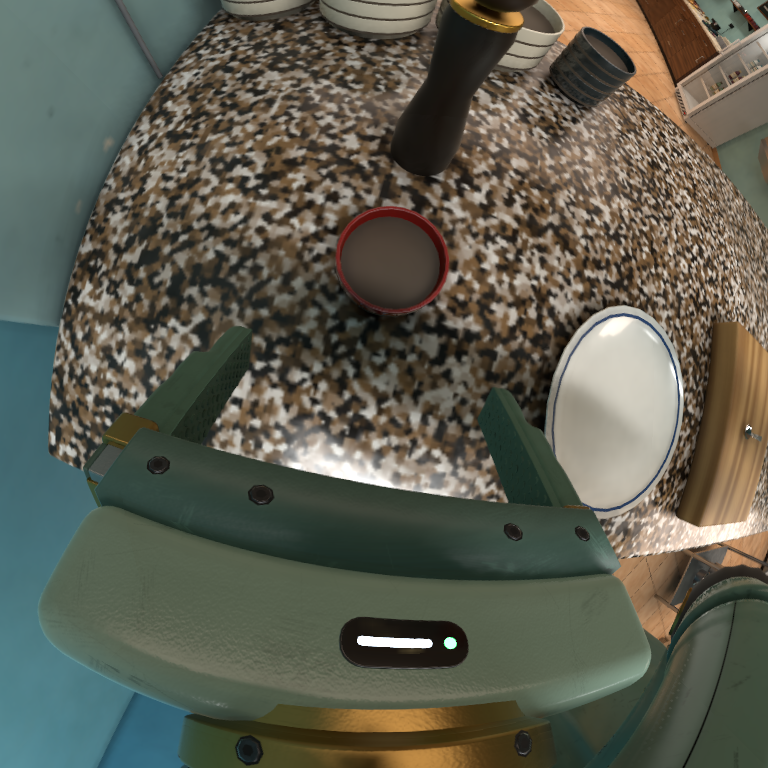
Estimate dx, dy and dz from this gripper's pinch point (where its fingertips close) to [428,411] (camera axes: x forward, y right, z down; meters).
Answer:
(0.120, 0.041, 0.025)

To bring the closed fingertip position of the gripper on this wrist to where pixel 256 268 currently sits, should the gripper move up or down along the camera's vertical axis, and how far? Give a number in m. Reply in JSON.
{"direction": "up", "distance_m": 0.088}

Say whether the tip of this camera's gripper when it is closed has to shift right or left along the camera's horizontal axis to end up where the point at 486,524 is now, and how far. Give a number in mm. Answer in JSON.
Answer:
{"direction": "right", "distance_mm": 26}

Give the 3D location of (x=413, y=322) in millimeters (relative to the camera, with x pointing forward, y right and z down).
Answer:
(267, 23, -48)

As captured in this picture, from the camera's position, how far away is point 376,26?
8.64 inches

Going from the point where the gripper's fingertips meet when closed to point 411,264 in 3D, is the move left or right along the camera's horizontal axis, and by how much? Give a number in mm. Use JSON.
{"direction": "right", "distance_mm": 26}

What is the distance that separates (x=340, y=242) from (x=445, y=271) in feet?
0.260

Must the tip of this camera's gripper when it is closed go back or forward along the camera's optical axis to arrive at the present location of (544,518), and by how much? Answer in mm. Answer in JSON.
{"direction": "back", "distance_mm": 84}

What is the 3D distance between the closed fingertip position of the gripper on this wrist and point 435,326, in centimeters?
13.3

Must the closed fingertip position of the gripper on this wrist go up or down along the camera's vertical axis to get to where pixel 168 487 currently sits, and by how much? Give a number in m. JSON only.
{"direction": "down", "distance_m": 0.021}

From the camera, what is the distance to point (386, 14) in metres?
0.202

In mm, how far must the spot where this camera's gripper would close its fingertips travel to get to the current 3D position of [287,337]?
127

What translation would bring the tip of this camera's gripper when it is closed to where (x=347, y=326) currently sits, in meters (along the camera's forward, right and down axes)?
(0.108, -0.023, -0.041)

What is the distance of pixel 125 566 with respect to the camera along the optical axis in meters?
0.035

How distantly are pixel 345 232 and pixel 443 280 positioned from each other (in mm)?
80

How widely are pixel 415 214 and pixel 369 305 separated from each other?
8.0 centimetres

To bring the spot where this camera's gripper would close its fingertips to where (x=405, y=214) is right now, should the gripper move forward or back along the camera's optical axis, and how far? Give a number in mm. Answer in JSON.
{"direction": "forward", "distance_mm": 88}

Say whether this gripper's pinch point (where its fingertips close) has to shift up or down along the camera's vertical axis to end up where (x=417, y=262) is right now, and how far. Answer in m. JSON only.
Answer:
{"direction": "up", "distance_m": 0.090}

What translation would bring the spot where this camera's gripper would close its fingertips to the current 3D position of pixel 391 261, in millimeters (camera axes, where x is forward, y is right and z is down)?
(96, 11, -89)

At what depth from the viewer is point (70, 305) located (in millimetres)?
222
